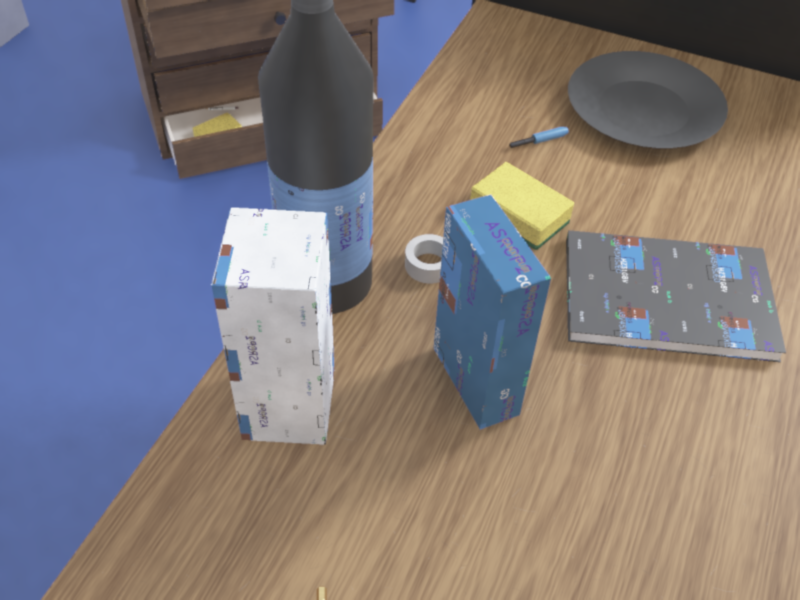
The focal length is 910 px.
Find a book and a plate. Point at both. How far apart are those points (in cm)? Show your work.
Book: pixel (671, 296), depth ≈ 84.9 cm
Plate: pixel (647, 99), depth ≈ 106.4 cm
Offset across the image ≈ 23.4 cm
Depth offset = 106.4 - 84.9 = 21.5 cm
Distance = √(offset across the image² + depth offset²) = √(23.4² + 21.5²) = 31.8 cm
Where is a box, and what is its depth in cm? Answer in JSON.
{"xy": [277, 323], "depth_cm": 63.3}
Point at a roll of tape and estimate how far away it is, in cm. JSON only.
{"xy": [419, 249], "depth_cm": 88.8}
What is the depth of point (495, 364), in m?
0.697
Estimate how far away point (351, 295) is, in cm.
83.4
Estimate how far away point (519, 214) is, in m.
0.894
